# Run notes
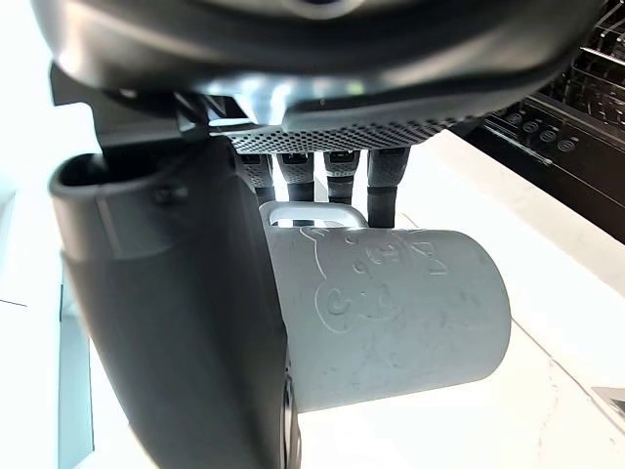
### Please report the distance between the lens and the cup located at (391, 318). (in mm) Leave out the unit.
93

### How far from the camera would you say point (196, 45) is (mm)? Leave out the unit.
43

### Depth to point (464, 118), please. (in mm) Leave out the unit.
65

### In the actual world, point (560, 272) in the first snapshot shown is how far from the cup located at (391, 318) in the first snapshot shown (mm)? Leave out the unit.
400

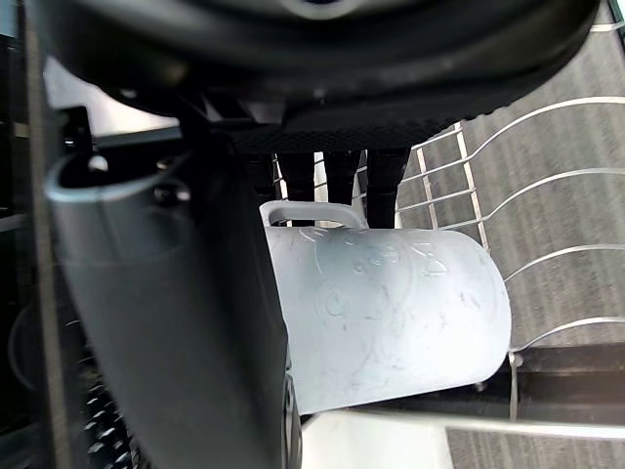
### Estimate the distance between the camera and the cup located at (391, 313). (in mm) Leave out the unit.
99

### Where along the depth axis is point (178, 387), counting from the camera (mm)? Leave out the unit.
47

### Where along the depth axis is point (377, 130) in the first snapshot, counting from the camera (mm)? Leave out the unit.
76

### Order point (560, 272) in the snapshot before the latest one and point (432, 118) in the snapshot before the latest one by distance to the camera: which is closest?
point (432, 118) in the snapshot before the latest one

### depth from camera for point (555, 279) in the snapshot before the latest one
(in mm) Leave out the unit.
399

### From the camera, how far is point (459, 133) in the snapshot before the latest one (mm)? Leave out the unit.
460

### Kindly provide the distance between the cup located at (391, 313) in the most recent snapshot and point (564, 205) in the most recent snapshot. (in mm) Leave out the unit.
583

